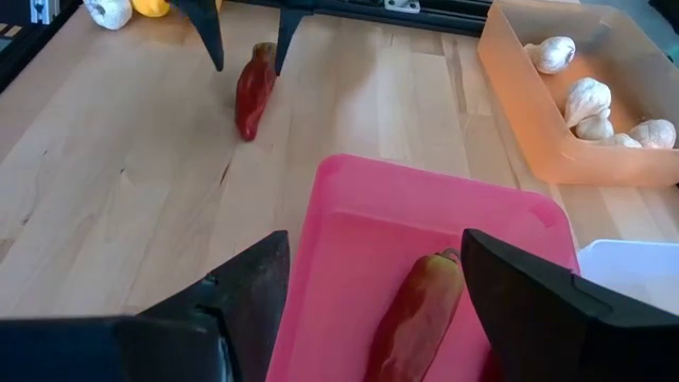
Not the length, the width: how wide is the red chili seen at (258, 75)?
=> That'd be about 1.2 in.
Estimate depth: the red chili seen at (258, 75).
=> I'd say 13.3 in.
